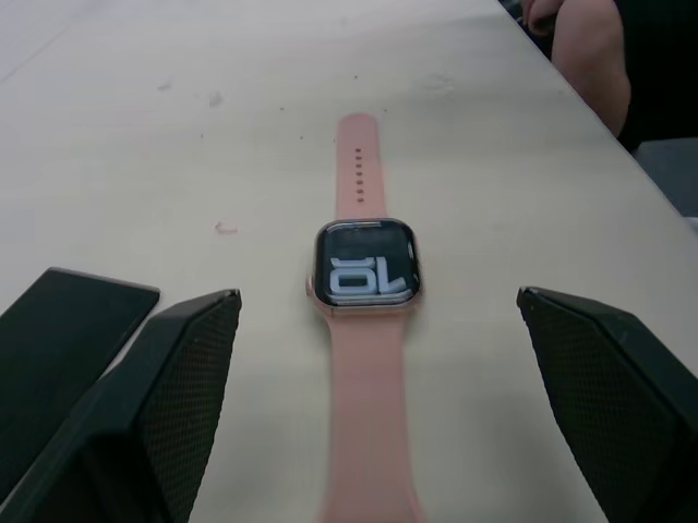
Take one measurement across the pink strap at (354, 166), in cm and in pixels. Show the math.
Actual span ≈ 2.2 cm
Endpoints: (338, 166), (381, 166)
Span in the image = 381 − 338 = 43 px
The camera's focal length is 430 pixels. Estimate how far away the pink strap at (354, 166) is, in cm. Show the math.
Distance = focal length × actual span / span in the image = 430 × 2.2 / 43 = 22.0 cm
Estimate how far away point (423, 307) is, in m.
0.140
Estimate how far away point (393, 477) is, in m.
0.107
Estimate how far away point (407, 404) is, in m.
0.119
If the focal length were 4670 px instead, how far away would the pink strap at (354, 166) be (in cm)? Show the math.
Distance = focal length × actual span / span in the image = 4670 × 2.2 / 43 = 238.9 cm
